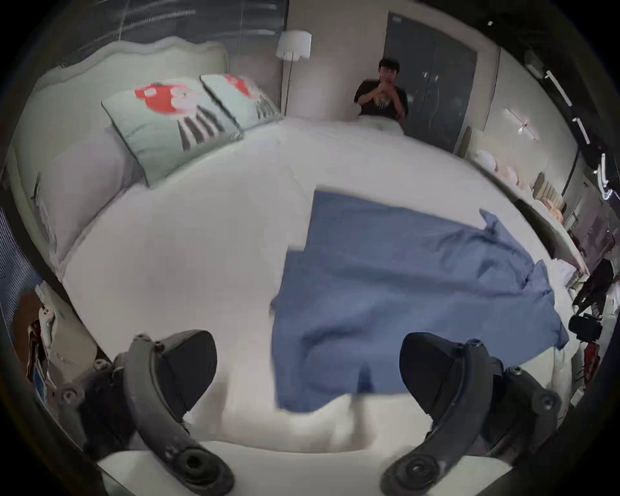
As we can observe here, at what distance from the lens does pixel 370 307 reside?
19.3 cm

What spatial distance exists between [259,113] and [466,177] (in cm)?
109.8

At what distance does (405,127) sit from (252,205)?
2967 mm

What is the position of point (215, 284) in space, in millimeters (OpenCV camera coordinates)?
(-110, 43, 194)

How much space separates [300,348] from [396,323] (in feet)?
0.357

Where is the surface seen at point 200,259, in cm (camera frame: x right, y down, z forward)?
(-14.5, 1.5, 21.5)

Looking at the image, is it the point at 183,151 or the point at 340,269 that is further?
the point at 183,151

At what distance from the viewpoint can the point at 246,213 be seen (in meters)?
0.282

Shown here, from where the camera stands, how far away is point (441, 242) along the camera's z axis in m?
0.279

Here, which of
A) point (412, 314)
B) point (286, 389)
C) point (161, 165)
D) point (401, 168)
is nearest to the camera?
point (286, 389)

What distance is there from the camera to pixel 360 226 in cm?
28.5

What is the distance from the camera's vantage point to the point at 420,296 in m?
0.205

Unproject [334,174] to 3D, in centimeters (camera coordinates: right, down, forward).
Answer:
(5.5, -16.9, 40.3)

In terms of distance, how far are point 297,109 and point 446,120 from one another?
90.44 inches

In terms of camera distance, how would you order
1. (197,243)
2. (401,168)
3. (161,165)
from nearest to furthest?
(197,243)
(161,165)
(401,168)

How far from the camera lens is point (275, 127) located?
79.2 centimetres

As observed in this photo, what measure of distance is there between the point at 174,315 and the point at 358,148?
707mm

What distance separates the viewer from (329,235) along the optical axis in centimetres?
26.7

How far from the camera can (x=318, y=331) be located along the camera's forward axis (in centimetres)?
17.1

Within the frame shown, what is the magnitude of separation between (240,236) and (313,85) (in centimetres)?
278.9

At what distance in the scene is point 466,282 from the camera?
22.2 cm

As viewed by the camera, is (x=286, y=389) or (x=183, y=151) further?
(x=183, y=151)

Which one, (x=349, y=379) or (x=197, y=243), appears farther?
(x=197, y=243)
